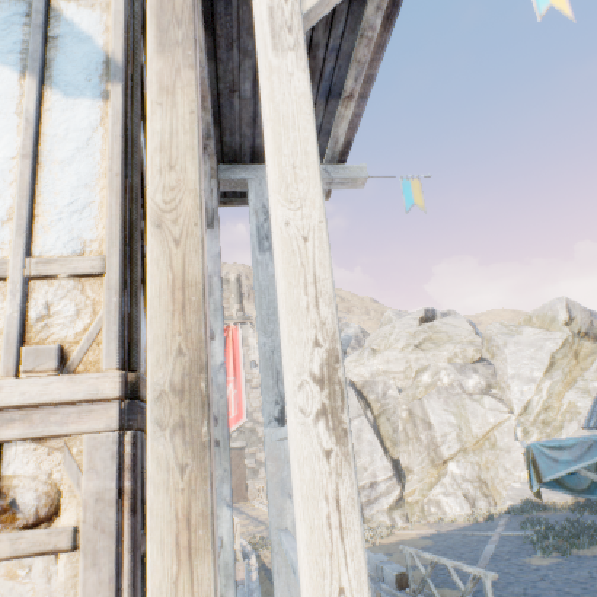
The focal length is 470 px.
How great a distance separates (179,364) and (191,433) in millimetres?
293

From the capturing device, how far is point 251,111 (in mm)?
4730

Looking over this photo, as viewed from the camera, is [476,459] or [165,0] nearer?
[165,0]

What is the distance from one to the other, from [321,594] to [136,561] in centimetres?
79

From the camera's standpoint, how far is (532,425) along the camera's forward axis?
29.6 m

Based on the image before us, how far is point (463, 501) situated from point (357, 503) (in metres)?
31.8

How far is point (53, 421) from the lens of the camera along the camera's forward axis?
2027mm

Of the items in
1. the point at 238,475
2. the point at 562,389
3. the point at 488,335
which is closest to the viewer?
the point at 562,389

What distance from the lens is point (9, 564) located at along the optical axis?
189 centimetres

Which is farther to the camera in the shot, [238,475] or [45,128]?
[238,475]

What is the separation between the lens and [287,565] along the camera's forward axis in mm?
4249

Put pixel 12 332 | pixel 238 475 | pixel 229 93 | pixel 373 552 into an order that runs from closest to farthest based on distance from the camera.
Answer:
pixel 12 332 < pixel 229 93 < pixel 373 552 < pixel 238 475

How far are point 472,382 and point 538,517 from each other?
1639 centimetres

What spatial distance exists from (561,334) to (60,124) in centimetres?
3655

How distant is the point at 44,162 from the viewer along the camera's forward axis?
8.06 ft

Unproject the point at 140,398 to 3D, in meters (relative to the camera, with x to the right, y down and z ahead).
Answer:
(-0.73, 0.47, 2.18)

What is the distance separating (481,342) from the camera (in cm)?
3847

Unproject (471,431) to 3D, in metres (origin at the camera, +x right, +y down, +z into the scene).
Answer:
(12.05, 9.31, 31.92)

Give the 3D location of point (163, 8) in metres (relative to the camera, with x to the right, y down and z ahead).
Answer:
(-0.73, -1.59, 2.61)

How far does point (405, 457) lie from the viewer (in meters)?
35.1

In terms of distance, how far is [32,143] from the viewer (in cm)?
244

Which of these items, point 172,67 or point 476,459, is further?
point 476,459

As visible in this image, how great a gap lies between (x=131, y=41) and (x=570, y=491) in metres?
15.6
